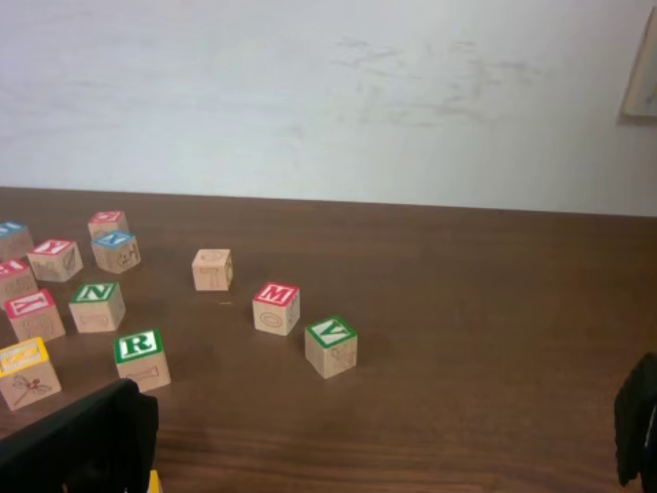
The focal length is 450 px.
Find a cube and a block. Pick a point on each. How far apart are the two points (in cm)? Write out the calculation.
Cube: pixel (140, 356), depth ≈ 30.6 cm
Block: pixel (21, 367), depth ≈ 29.3 cm
Offset in the image plane ≈ 7.3 cm
Depth offset = 30.6 − 29.3 = 1.3 cm
Distance = √(offset in the image plane² + depth offset²) = √(7.3² + 1.3²) = 7.4 cm
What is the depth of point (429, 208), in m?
0.622
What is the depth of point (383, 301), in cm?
42.5
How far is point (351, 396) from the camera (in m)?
0.320
